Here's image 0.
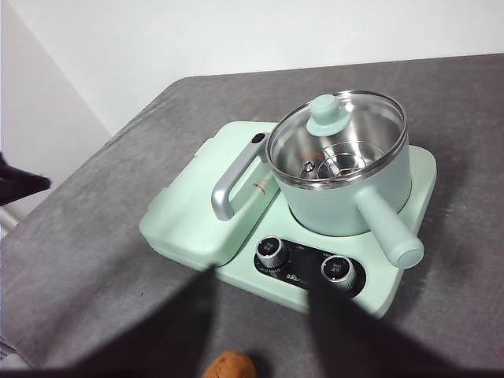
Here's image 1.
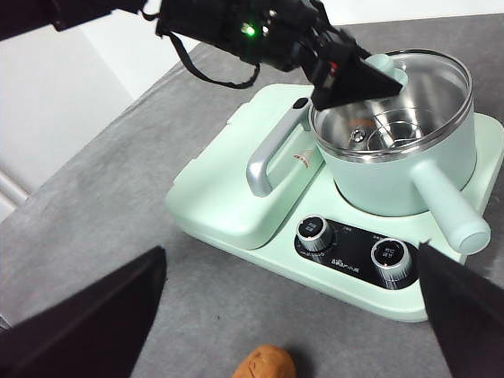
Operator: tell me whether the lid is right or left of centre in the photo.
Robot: right
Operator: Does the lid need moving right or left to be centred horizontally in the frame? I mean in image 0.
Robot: left
